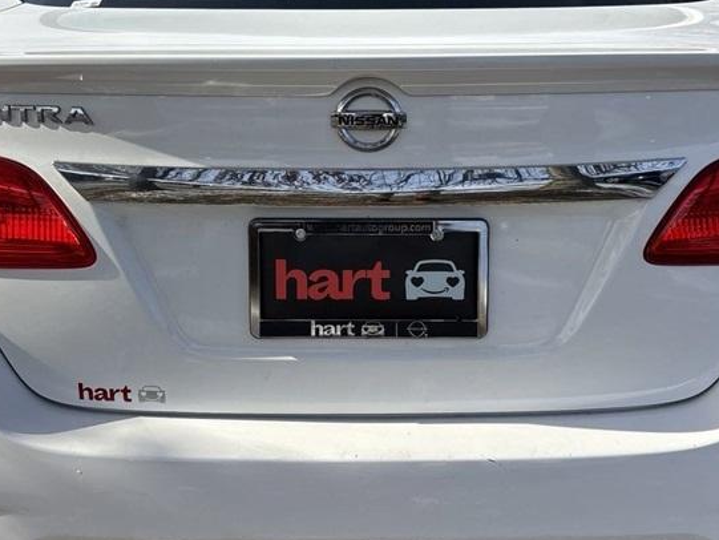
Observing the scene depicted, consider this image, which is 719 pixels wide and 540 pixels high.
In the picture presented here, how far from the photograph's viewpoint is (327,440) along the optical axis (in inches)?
67.0

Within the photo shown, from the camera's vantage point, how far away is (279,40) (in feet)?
5.66

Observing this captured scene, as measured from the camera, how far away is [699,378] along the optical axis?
1.73 metres

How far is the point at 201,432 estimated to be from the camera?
5.61 ft

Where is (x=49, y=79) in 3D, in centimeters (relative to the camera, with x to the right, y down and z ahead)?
(-47, -29, 167)

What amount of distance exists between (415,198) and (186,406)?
0.49m

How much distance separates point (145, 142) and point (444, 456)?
66 cm

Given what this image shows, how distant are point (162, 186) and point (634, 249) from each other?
0.73 m

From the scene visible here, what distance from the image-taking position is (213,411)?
1730mm

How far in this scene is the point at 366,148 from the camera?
64.3 inches

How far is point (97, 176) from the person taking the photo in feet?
5.49

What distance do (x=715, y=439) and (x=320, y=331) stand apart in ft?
2.09

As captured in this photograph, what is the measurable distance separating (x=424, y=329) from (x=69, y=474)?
596mm

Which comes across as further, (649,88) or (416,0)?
(416,0)

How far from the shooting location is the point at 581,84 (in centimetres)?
164

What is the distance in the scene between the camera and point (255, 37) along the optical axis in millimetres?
1746

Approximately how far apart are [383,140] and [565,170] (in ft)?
0.92

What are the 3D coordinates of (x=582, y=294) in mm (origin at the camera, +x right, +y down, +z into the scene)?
(350, 38, 1703)

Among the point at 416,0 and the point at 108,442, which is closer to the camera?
the point at 108,442

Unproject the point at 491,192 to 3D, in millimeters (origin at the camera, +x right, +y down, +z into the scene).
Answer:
(199, -118, 1645)
